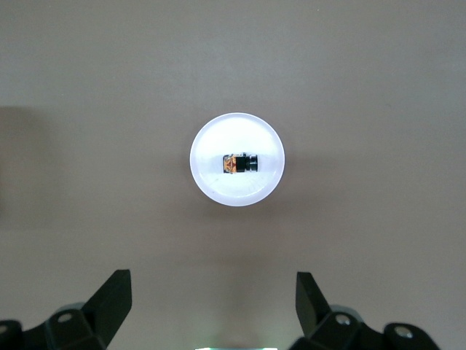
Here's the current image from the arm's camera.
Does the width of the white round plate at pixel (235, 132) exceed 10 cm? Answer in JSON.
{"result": true}
